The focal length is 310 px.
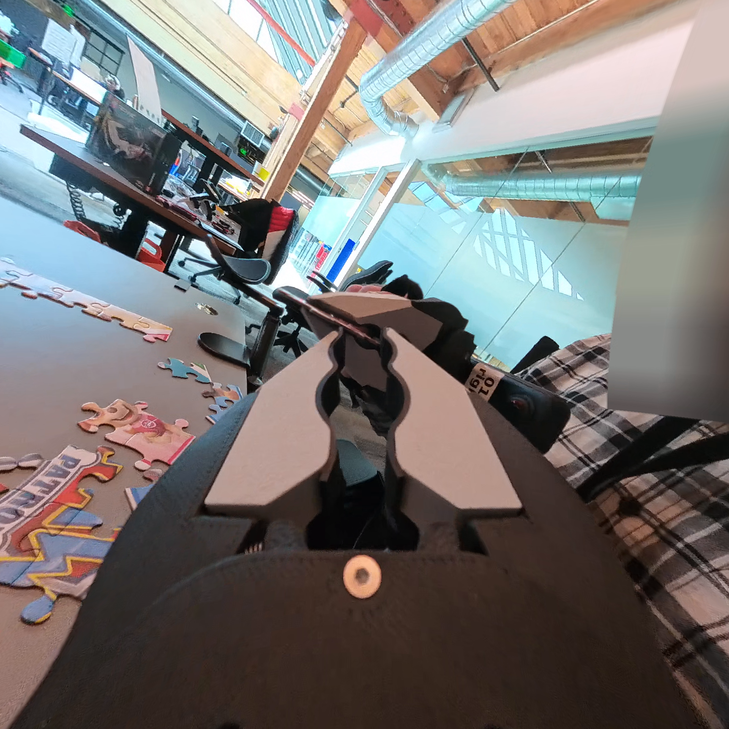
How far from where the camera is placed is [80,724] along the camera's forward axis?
36 millimetres

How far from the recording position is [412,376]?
0.101 meters

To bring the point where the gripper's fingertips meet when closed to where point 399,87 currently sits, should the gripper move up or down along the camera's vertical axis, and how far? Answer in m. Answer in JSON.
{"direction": "up", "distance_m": 3.894}

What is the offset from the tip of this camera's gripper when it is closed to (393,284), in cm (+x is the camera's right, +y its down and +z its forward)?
(2.1, -4.3, 7.2)

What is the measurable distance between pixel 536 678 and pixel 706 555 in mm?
232

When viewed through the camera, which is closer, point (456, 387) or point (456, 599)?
point (456, 599)

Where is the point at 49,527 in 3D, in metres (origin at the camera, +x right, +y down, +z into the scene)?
(-0.158, 0.081, 0.153)

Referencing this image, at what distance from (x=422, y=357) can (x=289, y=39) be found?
5963mm

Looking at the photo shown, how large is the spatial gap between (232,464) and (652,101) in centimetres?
269.1

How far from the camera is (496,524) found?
60mm

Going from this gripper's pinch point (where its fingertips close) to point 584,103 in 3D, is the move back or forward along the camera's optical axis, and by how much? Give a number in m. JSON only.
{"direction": "forward", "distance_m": 1.891}

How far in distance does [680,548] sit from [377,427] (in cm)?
23.5

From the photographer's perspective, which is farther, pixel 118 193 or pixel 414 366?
pixel 118 193

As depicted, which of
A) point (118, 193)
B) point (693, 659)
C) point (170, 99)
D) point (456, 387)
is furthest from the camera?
point (170, 99)

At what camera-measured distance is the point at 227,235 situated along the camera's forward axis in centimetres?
162.8

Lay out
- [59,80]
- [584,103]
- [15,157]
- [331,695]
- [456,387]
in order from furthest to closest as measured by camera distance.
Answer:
[59,80], [15,157], [584,103], [456,387], [331,695]

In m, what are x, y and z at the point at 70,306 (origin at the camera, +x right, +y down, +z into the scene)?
(-0.293, -0.058, 0.305)

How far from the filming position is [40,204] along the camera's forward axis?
2.237 m

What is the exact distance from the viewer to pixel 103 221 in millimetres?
2007

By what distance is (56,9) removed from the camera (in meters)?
3.821

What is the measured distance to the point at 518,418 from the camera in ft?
0.685

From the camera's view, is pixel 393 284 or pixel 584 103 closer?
pixel 393 284

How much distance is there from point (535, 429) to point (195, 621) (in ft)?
0.668

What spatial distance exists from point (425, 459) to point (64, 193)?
13.356 feet

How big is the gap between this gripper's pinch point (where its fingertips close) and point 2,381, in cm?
24.5

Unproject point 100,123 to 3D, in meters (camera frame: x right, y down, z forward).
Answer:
(-1.154, -1.051, 1.336)

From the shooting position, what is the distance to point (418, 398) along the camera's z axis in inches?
3.61
